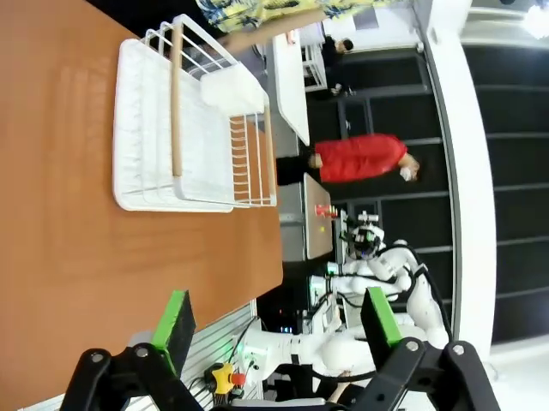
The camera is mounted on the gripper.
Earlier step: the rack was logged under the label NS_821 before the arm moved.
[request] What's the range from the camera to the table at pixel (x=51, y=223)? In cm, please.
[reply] 34
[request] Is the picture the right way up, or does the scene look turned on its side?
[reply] The scene looks turned on its side, with the person in red appearing sideways.
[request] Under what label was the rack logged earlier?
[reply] NS_821
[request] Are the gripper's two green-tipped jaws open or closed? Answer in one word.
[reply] Open
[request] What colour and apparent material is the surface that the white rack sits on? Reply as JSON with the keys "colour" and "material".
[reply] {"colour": "brown", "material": "wood"}
